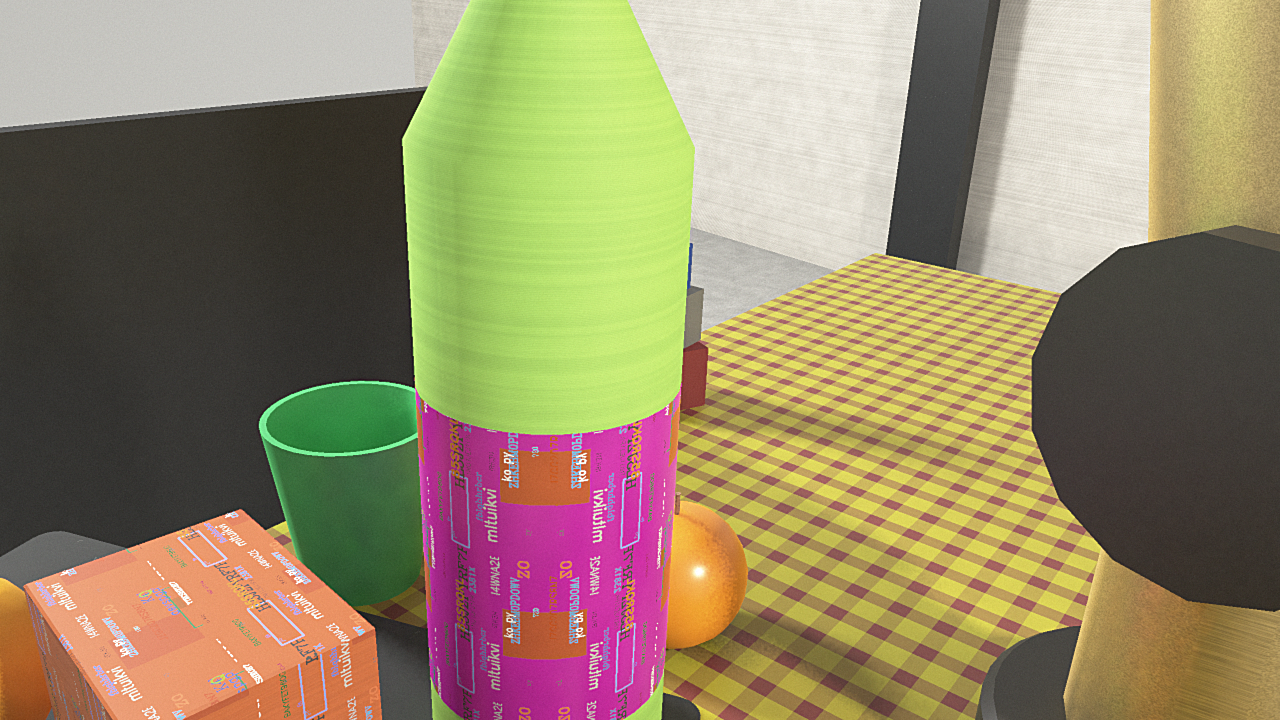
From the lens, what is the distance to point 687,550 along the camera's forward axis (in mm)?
416

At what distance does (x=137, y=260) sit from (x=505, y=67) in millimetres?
598

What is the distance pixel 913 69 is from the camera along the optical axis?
111.22 inches

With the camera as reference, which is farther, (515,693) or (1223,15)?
(515,693)

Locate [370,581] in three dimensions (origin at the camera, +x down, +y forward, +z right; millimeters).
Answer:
(102, 457, -125)

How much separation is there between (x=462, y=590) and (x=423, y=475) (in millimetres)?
39

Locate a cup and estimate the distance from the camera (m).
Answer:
(350, 493), 0.430 m

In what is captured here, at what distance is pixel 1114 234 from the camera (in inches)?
107.80

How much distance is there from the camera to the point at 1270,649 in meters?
0.29

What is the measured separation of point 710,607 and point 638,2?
3.77m

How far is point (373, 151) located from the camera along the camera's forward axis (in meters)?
0.90

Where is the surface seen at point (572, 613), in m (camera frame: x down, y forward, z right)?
(0.081, 0.315, -0.022)

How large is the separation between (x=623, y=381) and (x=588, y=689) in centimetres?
11.1

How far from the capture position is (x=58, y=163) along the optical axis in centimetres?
68.9

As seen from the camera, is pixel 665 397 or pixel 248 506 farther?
pixel 248 506

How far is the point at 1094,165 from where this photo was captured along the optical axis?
8.972 ft

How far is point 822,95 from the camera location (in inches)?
131.59
